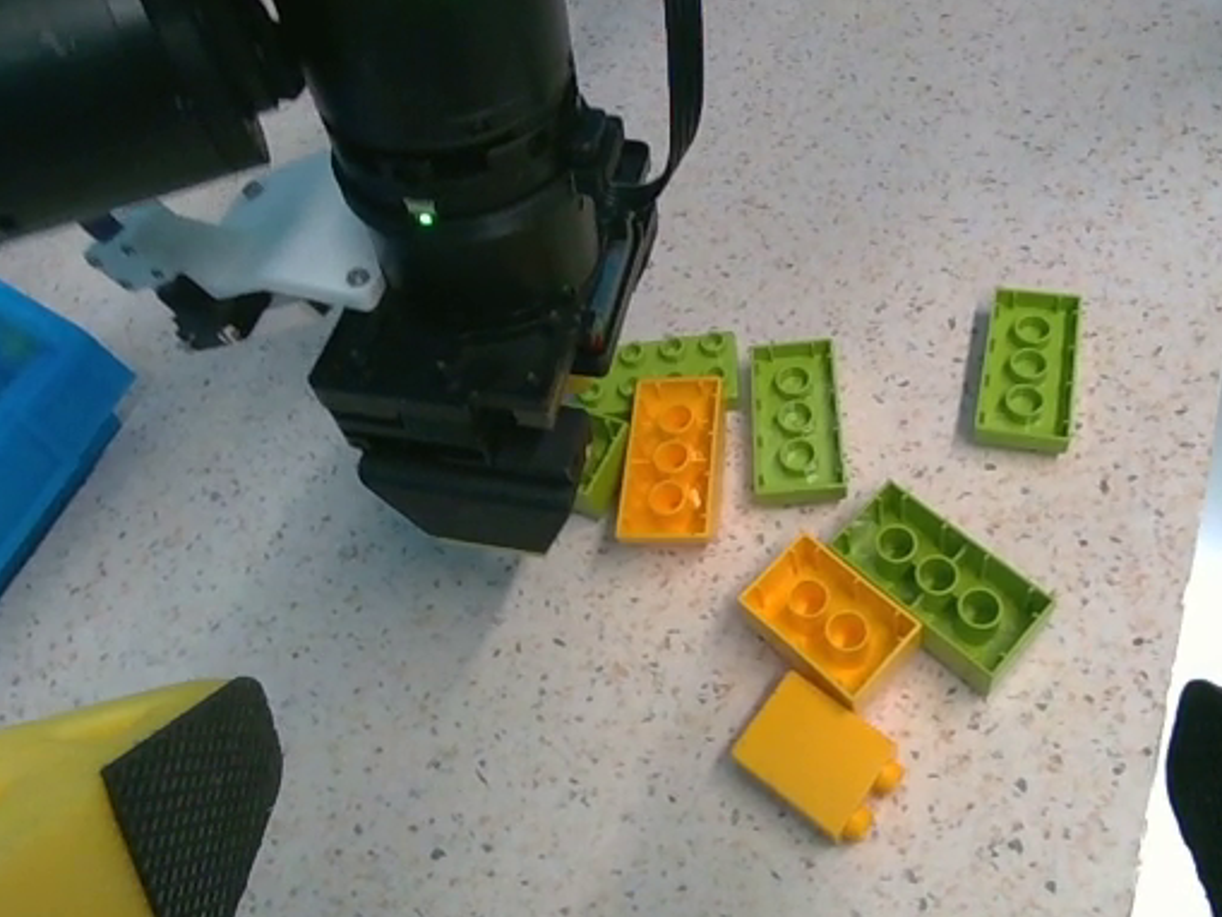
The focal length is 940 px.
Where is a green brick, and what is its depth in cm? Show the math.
Location: (978, 608)
Edge pixels: (859, 517), (1021, 649)
Size in pixels = sqrt((1021 - 859)**2 + (649 - 517)**2) = 209 px
Actual size ~ 6.4 cm
Distance = focal length * actual size / size in pixels = 940 * 6.4 / 209 = 28.8 cm
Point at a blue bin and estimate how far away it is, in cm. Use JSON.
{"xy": [49, 387], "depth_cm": 35.3}
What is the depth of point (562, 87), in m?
0.198
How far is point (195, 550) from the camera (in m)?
0.363
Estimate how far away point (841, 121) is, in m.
0.438
